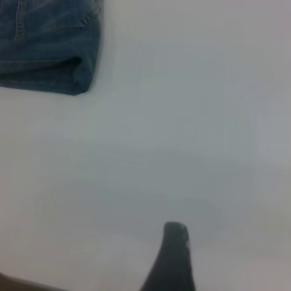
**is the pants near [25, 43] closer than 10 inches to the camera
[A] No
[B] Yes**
[A]

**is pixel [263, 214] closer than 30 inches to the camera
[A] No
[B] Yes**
[B]

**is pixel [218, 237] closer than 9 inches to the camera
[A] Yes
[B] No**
[B]

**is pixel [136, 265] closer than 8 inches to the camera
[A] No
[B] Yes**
[A]

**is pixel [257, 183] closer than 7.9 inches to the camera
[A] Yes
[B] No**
[B]

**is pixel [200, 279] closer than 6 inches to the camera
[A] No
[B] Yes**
[A]

